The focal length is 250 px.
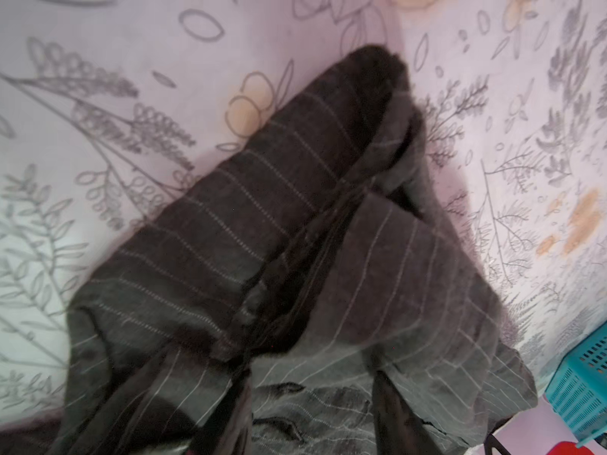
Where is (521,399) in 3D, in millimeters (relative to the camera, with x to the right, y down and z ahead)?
(206, 151, 224)

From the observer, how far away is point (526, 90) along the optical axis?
0.376ft

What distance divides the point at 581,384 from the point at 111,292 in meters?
0.753

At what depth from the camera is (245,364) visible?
0.094m

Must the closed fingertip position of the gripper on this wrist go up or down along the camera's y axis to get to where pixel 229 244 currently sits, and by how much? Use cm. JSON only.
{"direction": "up", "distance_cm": 4.9}

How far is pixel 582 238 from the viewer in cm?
22.8

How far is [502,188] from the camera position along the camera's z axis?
0.470 ft

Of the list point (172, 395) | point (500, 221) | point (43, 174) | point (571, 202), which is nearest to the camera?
point (43, 174)

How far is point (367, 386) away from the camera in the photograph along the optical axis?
0.506ft

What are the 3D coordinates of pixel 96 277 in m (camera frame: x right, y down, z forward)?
(-0.062, 0.014, 0.080)

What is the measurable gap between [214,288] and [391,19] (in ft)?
0.322

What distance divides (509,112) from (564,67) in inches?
1.28

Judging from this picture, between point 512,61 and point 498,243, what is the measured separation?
113mm

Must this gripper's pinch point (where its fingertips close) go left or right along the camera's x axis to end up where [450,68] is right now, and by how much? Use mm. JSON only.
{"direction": "right", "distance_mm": 52}

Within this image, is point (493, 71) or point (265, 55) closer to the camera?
point (265, 55)

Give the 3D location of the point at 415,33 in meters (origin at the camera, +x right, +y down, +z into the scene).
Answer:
(0.037, -0.060, 0.085)

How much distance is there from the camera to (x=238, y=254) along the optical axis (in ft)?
0.272

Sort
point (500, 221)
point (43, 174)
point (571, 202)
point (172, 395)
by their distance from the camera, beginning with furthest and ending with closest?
point (571, 202) > point (500, 221) > point (172, 395) > point (43, 174)

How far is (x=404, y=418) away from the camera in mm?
67

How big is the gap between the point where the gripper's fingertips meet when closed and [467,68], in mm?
127

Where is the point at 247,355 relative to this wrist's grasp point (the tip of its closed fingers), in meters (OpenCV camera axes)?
(-0.025, -0.009, 0.003)

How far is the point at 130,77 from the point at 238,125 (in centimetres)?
2.7

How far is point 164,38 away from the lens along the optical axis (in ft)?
0.211

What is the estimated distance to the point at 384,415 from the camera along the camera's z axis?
7.5 centimetres

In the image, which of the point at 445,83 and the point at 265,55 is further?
the point at 445,83

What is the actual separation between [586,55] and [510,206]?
0.243 ft

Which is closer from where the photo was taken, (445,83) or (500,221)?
(445,83)
